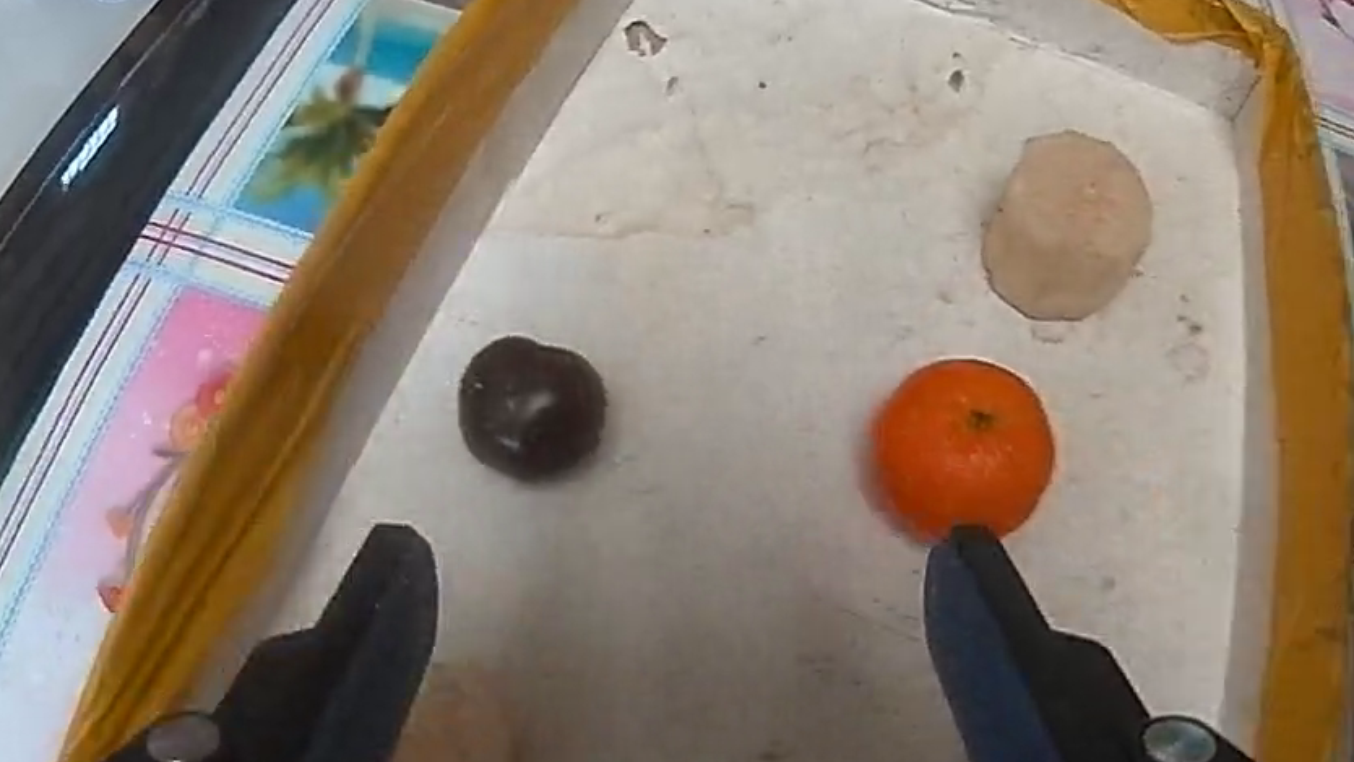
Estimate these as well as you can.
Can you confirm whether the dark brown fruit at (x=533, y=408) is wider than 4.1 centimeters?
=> no
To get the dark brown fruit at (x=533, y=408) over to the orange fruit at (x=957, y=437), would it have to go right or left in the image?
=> right
